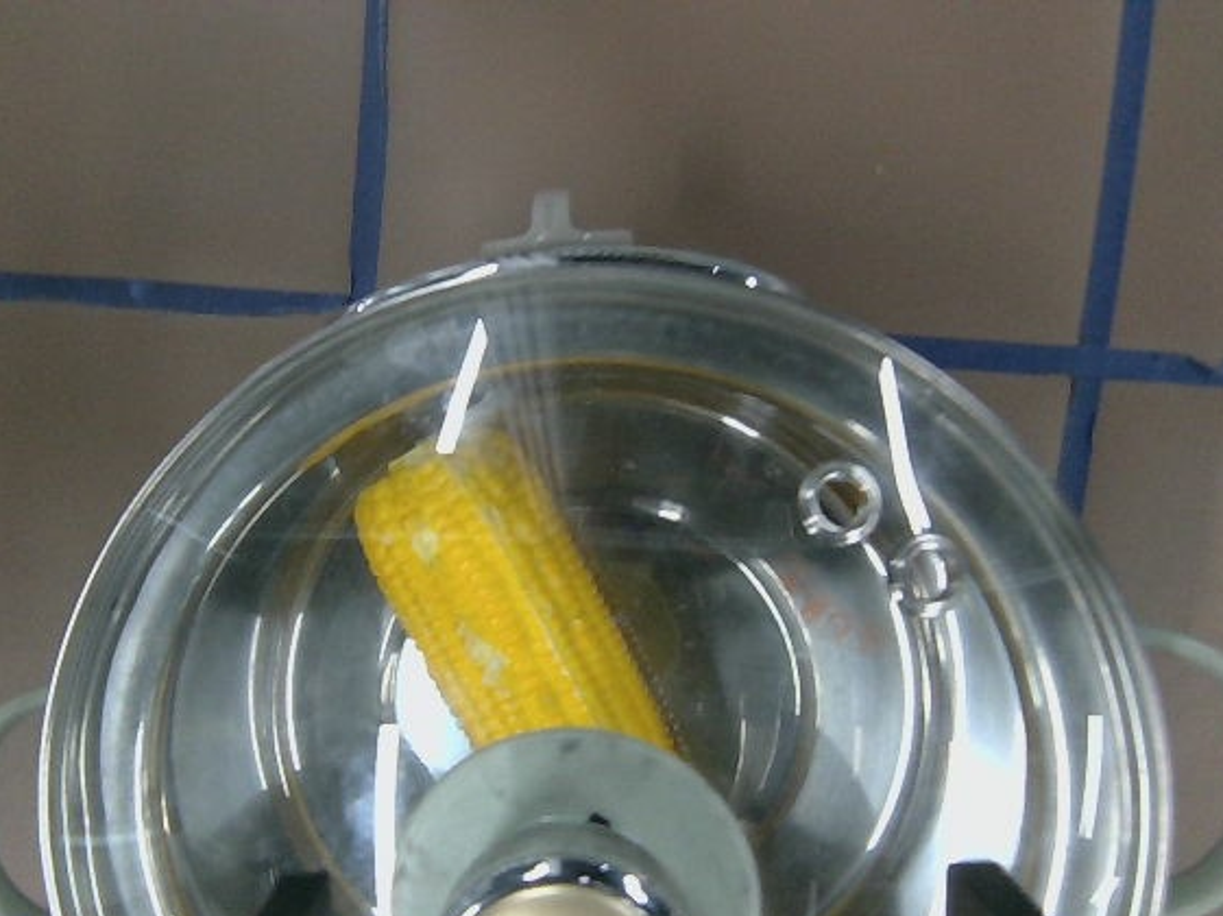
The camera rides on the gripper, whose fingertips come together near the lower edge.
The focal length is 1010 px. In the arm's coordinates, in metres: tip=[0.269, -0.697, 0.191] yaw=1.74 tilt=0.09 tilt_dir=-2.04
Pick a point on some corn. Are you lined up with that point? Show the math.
Corn: pixel (487, 579)
Going straight down, the gripper lands at: (630, 880)
Gap right in the image: about -0.036 m
Gap up in the image: about 0.038 m
Image right, in the arm's axes = (cos(yaw), sin(yaw)) = (cos(1.74), sin(1.74)) = (-0.168, 0.986)
Image up, in the arm's axes = (-sin(yaw), cos(yaw)) = (-0.986, -0.168)
Move = gap right * image right + gap up * image up = -0.036 * (-0.168, 0.986) + 0.038 * (-0.986, -0.168) = (-0.031, -0.042) m
Target = tip + move = (0.269, -0.697) + (-0.031, -0.042) = (0.238, -0.739) m
Distance to move = sqrt((-0.031)^2 + (-0.042)^2) = 0.052 m
Lined up (within 0.02 m)? 0.052 >= 0.02, so no
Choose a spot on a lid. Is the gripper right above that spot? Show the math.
Lid: pixel (840, 600)
Going straight down, the gripper lands at: (630, 880)
Gap right in the image: about 0.062 m
Gap up in the image: about 0.025 m
Image right, in the arm's axes = (cos(yaw), sin(yaw)) = (cos(1.74), sin(1.74)) = (-0.168, 0.986)
Image up, in the arm's axes = (-sin(yaw), cos(yaw)) = (-0.986, -0.168)
Move = gap right * image right + gap up * image up = 0.062 * (-0.168, 0.986) + 0.025 * (-0.986, -0.168) = (-0.035, 0.057) m
Target = tip + move = (0.269, -0.697) + (-0.035, 0.057) = (0.234, -0.640) m
Distance to move = sqrt((-0.035)^2 + 0.057^2) = 0.067 m
Lined up (within 0.02 m)? 0.067 >= 0.02, so no
